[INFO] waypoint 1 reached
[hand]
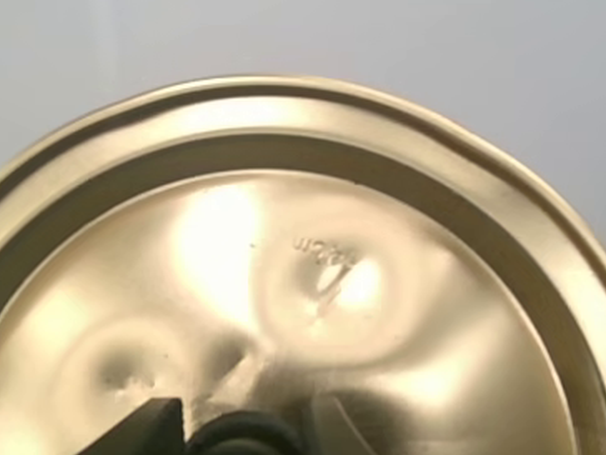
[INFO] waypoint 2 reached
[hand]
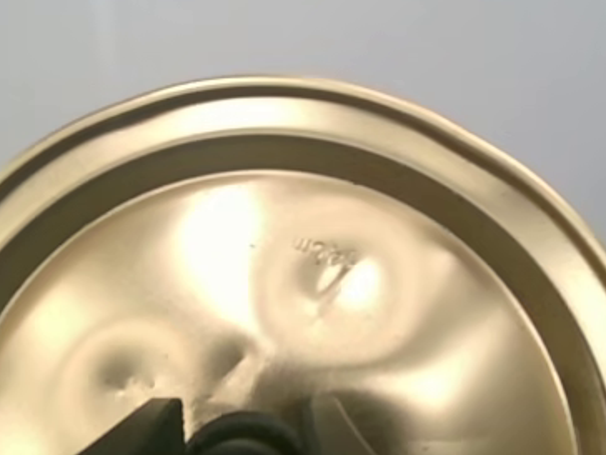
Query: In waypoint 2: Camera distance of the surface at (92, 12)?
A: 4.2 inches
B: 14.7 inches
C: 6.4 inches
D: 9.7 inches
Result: B
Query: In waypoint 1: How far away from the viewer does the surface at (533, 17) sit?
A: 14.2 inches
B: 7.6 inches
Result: A
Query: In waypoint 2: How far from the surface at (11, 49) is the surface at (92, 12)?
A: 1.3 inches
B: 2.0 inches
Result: B
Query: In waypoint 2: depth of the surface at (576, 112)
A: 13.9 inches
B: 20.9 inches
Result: A
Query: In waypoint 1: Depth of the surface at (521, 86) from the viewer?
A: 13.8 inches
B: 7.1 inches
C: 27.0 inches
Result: A
